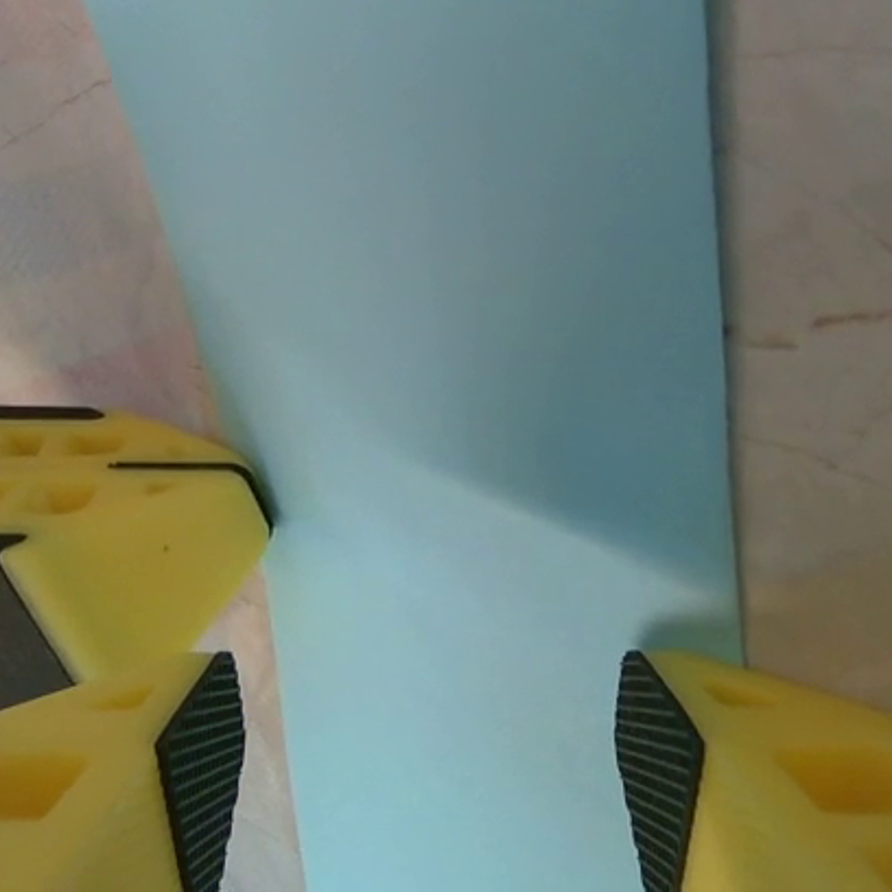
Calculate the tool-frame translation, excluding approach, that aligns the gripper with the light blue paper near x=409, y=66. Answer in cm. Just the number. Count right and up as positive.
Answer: -0.2, 6.2
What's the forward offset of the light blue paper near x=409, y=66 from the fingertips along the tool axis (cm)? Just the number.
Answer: 2.2
